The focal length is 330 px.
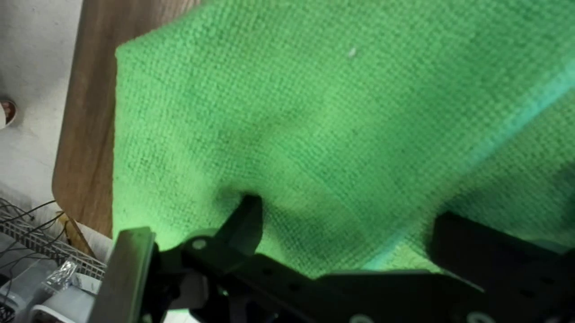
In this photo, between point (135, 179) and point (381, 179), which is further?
point (135, 179)

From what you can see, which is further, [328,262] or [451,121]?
[328,262]

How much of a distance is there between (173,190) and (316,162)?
67 mm

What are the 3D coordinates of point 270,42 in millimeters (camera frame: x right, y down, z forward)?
(-6, -41, 113)

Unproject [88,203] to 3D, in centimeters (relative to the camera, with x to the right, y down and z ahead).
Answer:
(-10.7, 2.2, 17.6)

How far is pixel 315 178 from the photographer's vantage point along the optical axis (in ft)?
0.424

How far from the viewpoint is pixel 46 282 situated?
1.267 metres

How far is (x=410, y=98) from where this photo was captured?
112 mm

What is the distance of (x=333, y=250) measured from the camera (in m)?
0.142

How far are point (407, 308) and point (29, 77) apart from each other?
1321 mm

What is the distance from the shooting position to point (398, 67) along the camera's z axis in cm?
10.9

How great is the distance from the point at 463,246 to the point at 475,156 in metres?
0.031

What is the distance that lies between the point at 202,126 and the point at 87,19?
0.200 ft

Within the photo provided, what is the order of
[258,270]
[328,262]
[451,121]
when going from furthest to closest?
[328,262]
[451,121]
[258,270]

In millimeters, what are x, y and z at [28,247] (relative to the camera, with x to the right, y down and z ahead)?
(-1064, 346, 1348)

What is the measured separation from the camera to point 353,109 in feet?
0.384

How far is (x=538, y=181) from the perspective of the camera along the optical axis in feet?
0.364

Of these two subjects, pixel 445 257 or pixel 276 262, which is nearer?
pixel 276 262

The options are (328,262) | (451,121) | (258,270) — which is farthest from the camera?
(328,262)

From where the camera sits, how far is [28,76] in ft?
3.425

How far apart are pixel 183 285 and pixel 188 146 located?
55 millimetres

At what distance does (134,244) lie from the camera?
10.5 cm

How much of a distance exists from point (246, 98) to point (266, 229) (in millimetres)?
60
